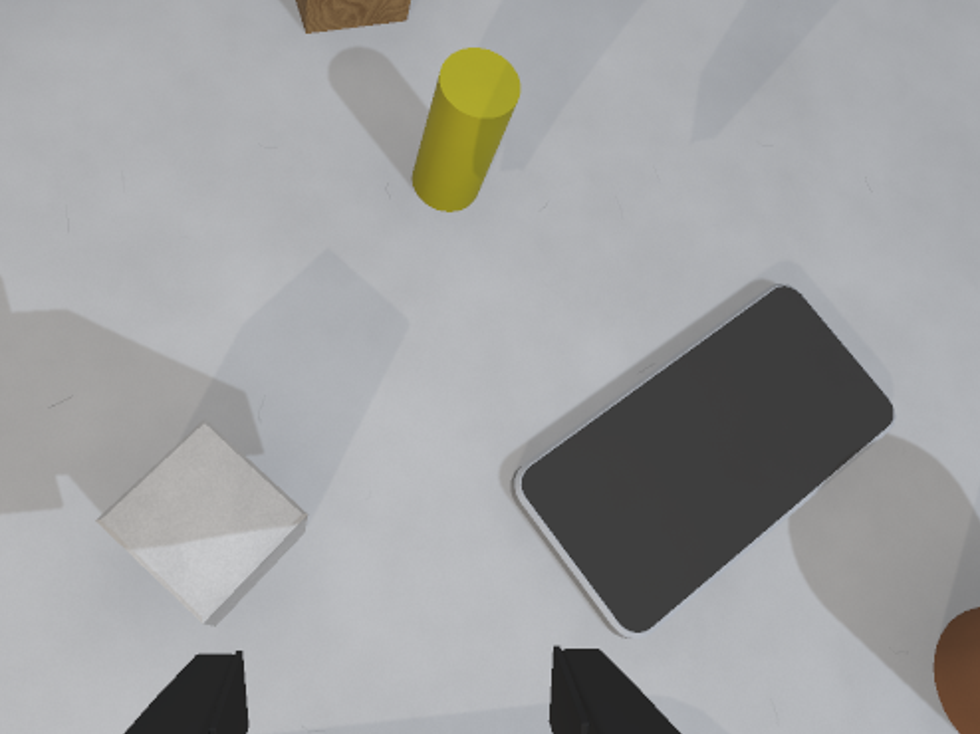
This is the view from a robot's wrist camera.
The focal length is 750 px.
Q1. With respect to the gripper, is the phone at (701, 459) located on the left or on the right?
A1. right

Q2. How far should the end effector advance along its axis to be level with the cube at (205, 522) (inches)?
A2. roughly 2.8 in

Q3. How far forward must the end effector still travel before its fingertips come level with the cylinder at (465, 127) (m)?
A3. roughly 0.146 m

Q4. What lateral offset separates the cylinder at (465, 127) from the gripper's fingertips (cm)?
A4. right 2.3 cm

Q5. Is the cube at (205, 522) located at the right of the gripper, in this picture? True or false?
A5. false

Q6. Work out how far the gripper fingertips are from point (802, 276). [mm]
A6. roughly 268 mm

